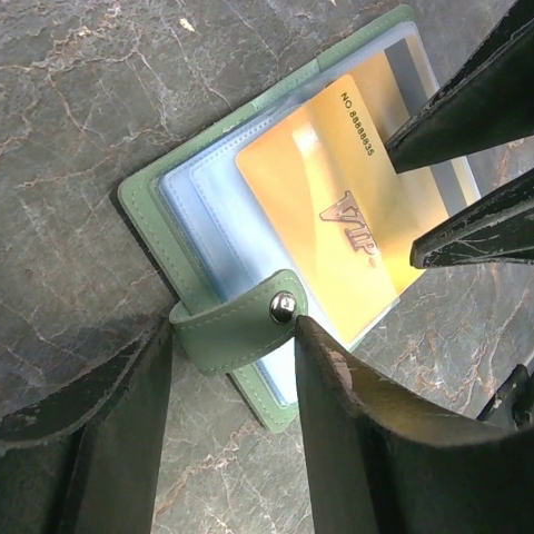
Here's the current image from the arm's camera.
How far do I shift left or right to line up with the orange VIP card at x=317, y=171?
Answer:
right 3.0 cm
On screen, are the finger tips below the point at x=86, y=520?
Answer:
no
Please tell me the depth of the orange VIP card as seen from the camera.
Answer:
16.9 cm
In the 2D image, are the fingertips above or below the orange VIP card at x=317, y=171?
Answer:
below
